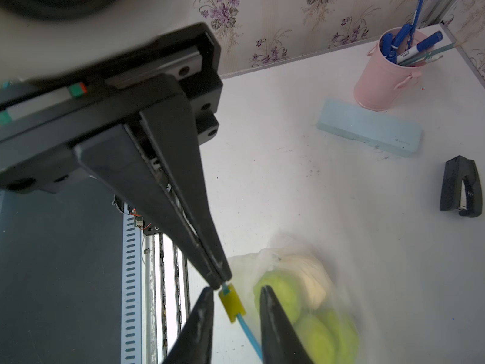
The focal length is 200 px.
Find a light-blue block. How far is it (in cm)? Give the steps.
Pixel: (369, 128)
Edge pixels: (366, 143), (375, 112)
Apparent size = sqrt((375 - 366)^2 + (143 - 112)^2) = 32 px
Actual size ≈ 6.9 cm
Depth = focal length * actual size / apparent size = 200 * 6.9 / 32 = 43.1 cm
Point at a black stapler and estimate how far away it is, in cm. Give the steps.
Pixel: (459, 186)
Edge pixels: (460, 215), (466, 158)
Apparent size = sqrt((466 - 460)^2 + (215 - 158)^2) = 57 px
Actual size ≈ 10.1 cm
Depth = focal length * actual size / apparent size = 200 * 10.1 / 57 = 35.4 cm
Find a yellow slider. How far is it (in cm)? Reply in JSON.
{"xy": [232, 305], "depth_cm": 10.5}
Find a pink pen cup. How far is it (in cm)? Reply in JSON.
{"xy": [384, 79], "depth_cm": 40.1}
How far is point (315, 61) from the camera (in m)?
0.544
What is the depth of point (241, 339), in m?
0.362
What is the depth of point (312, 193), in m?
0.428
